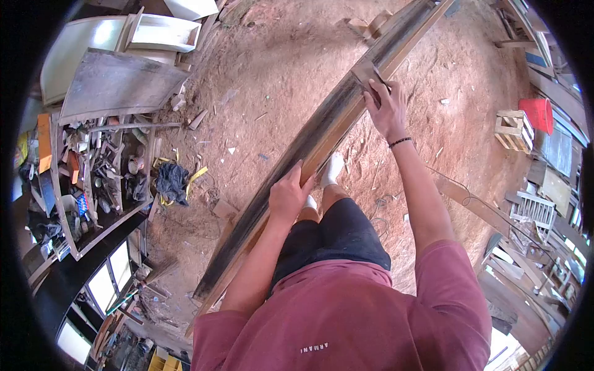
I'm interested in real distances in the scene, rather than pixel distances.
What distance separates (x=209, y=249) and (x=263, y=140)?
105.3 centimetres

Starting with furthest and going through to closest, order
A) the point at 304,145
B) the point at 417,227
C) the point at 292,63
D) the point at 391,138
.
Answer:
the point at 292,63 > the point at 304,145 > the point at 391,138 > the point at 417,227

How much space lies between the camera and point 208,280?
66.4 cm

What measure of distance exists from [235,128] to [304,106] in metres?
0.477

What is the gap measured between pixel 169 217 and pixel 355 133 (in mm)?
1654

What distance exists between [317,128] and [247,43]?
1031mm

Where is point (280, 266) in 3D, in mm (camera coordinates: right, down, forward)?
(-80, 244, 584)

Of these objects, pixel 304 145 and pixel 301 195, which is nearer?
pixel 301 195

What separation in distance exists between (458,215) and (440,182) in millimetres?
564

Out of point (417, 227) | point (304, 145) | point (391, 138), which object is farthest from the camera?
point (304, 145)

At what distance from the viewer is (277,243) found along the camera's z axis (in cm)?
43.4

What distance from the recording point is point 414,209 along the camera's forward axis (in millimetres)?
378

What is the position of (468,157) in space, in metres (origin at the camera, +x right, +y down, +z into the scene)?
(1.531, -0.312, 1.257)

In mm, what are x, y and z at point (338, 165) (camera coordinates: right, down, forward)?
(221, -169, 1237)

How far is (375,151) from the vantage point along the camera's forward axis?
4.109 feet

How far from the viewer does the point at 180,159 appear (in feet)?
3.959

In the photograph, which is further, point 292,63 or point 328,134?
point 292,63

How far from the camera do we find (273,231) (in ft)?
1.430

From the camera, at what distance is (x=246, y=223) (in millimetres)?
589

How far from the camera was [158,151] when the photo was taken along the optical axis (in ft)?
3.673

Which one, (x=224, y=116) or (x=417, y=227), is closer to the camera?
(x=417, y=227)

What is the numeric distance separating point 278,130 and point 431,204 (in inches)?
40.94

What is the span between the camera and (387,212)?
1386 millimetres
